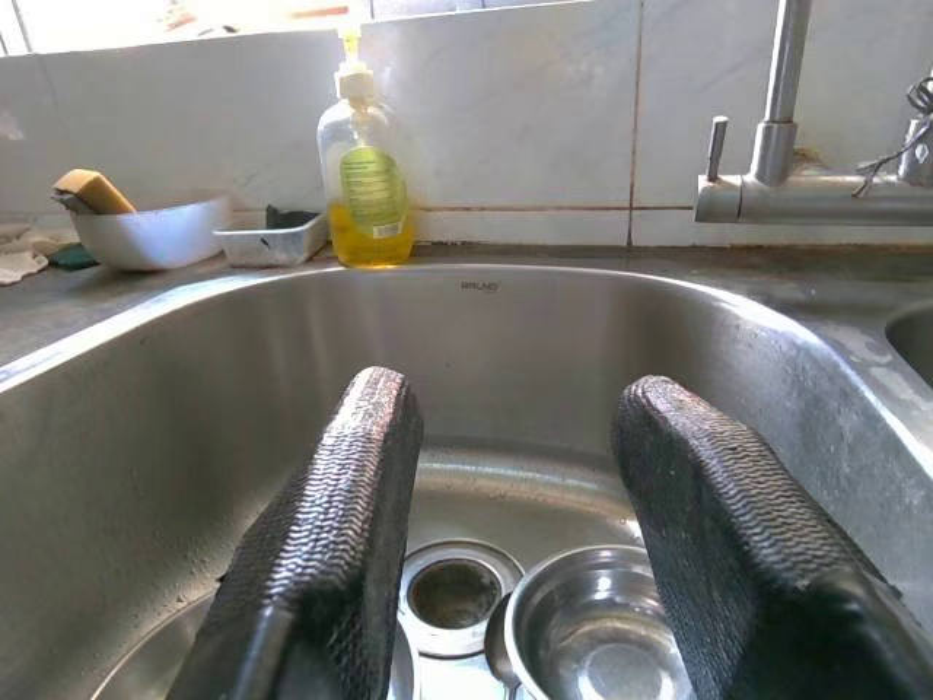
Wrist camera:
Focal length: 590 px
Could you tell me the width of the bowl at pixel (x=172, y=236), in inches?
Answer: Around 2.0 in
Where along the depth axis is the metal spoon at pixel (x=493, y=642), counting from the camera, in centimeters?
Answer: Around 38.2 cm
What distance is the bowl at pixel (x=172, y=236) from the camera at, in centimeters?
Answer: Around 49.9 cm
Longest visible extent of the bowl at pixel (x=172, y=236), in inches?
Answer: Around 4.5 in
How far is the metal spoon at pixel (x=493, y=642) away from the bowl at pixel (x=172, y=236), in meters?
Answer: Around 0.407 m
